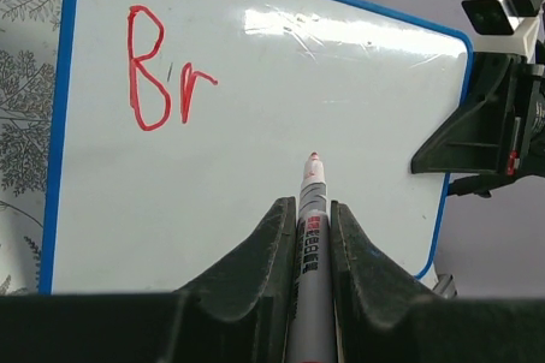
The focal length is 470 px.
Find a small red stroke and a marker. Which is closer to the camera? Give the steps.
Small red stroke: pixel (136, 60), depth ~ 24.0 cm
Marker: pixel (312, 353), depth ~ 8.2 cm
Compare the depths: 8.2 < 24.0
Closer: marker
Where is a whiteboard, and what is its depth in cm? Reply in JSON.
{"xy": [211, 71], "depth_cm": 26.5}
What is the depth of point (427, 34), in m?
0.355
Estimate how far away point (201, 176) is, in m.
0.274
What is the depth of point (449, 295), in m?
0.820
